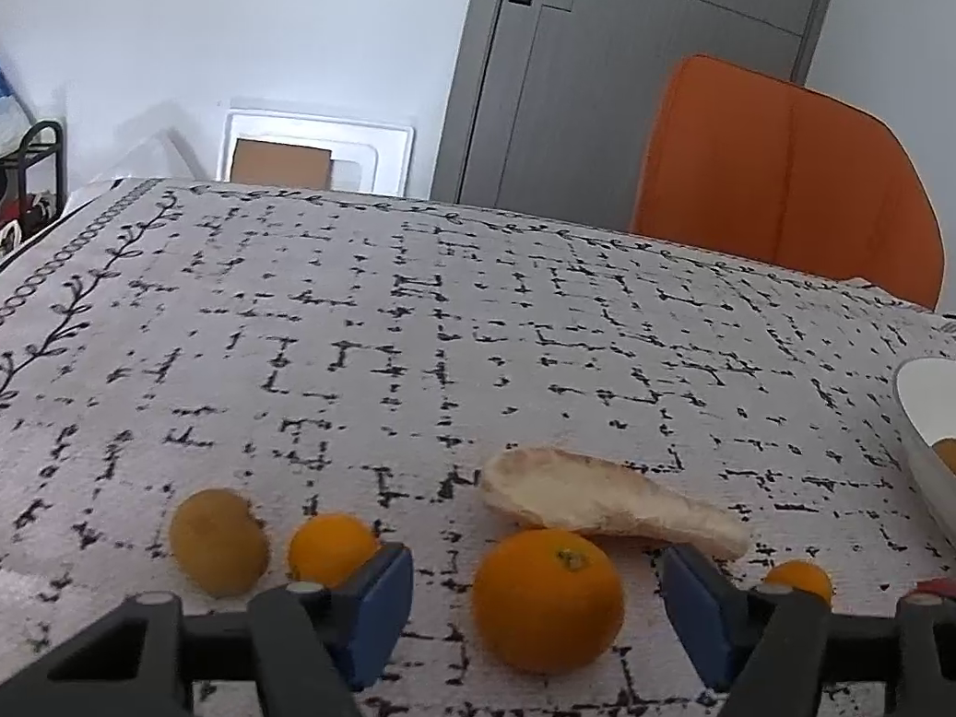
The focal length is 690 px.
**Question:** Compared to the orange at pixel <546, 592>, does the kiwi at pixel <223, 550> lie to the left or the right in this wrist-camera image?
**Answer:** left

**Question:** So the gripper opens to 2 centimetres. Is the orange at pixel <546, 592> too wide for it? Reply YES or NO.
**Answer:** YES

